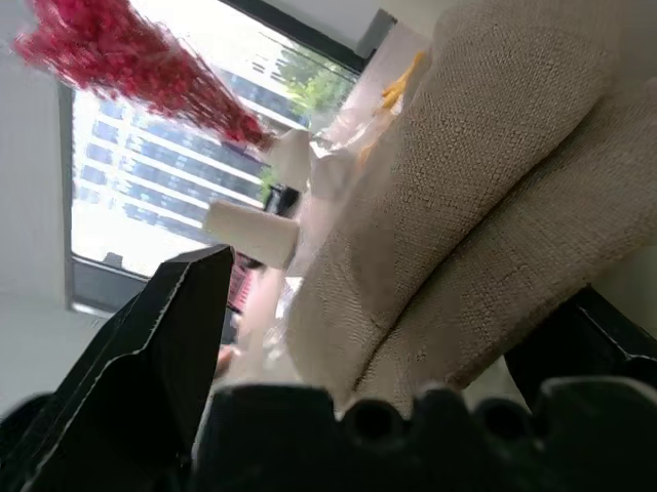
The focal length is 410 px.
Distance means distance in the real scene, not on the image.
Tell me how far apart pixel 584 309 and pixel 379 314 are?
0.04 meters

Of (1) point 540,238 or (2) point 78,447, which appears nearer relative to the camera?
(2) point 78,447

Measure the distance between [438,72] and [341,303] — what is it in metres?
0.06

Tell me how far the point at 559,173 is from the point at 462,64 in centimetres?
3.2

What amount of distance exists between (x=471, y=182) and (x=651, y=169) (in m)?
0.03

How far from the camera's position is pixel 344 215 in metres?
0.11

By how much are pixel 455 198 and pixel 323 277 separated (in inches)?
1.84

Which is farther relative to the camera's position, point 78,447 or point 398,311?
point 398,311

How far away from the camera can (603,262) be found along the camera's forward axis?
6.8 cm

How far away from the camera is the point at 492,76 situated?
84mm

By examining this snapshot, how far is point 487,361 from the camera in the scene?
0.08m

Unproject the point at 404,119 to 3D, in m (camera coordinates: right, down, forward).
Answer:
(0.019, -0.029, 0.093)

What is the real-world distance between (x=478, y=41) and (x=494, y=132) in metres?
0.02

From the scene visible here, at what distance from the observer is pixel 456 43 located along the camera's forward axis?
92 millimetres

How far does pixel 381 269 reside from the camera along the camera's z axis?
9.4 cm

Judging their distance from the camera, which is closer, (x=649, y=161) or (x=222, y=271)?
(x=649, y=161)

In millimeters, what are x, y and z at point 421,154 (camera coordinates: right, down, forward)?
(21, -19, 86)

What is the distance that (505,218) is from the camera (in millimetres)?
82

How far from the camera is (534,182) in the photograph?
0.269 feet

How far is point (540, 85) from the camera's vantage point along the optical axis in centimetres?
8.0

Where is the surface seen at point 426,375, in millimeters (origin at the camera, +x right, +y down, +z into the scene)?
(22, 28, 85)
